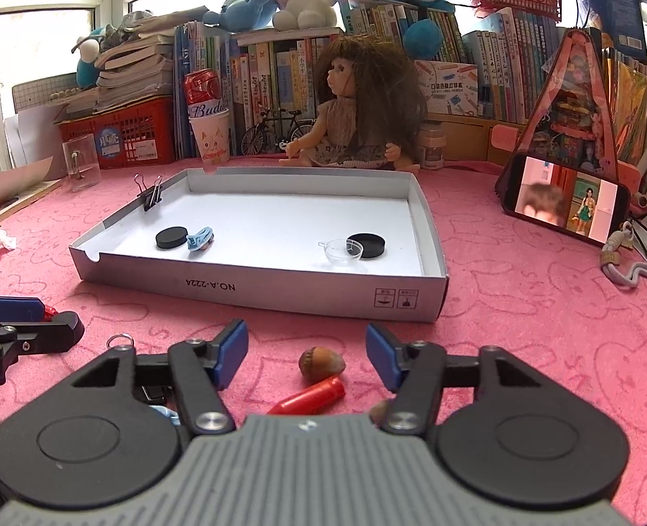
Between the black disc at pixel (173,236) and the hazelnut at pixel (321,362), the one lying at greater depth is the black disc.
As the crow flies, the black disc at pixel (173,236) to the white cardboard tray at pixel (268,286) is 0.15 metres.
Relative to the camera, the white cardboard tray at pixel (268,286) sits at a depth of 0.21 metres.
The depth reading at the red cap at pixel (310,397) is 0.15 metres.
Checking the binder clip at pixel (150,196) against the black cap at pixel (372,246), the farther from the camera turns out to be the binder clip.
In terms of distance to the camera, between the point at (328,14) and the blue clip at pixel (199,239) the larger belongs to the point at (328,14).
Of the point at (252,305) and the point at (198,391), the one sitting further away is the point at (252,305).
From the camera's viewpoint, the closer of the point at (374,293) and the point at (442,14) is the point at (374,293).
